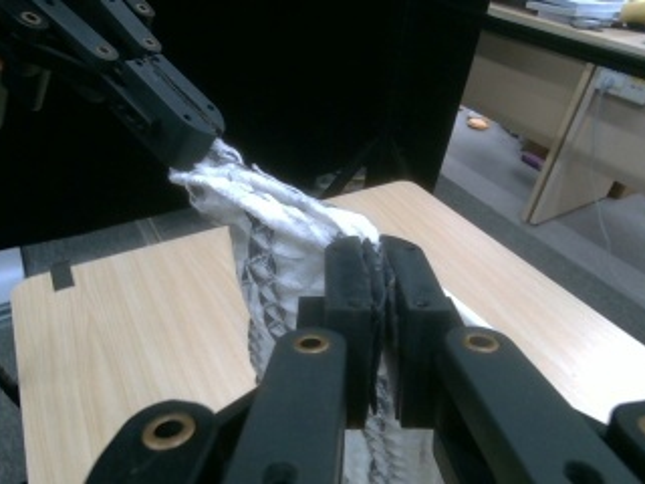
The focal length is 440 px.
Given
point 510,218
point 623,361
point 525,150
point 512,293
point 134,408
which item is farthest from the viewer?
point 525,150

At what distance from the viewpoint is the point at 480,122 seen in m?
2.62

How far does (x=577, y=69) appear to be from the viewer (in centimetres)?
148.9

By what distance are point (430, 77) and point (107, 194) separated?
1103 mm

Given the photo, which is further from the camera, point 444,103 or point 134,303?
point 444,103

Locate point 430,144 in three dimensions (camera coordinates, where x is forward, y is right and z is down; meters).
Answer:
(1.548, 0.383, -0.347)

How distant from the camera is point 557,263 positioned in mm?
1630

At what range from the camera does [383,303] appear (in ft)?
0.26

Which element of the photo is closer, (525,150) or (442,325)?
(442,325)

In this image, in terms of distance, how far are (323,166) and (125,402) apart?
1.31 m

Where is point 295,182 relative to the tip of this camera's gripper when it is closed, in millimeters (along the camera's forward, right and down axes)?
(1488, -109, -226)

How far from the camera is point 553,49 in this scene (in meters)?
1.14

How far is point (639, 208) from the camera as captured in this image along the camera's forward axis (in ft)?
6.52

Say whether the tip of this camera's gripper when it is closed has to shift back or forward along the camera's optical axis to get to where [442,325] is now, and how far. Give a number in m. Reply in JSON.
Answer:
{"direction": "back", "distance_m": 0.041}

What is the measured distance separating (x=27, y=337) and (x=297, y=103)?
1.14m

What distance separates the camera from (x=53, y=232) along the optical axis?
1.35 meters

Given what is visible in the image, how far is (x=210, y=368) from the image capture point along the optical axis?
0.43 metres

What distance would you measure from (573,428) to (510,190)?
2.16 meters

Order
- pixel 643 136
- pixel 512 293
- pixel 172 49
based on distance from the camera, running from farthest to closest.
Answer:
pixel 643 136, pixel 172 49, pixel 512 293

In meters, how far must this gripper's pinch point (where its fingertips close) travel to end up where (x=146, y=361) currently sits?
0.38

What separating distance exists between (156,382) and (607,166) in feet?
5.44

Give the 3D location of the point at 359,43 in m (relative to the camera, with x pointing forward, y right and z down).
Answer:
(1.403, 0.120, -0.638)

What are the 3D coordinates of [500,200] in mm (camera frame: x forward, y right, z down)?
(1951, 800, -185)

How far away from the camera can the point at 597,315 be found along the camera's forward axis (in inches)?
20.59

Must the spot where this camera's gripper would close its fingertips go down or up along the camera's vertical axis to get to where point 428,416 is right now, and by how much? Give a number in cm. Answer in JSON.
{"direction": "down", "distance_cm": 2.3}

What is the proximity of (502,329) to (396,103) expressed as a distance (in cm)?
121.3

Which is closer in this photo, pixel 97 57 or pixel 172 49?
pixel 97 57
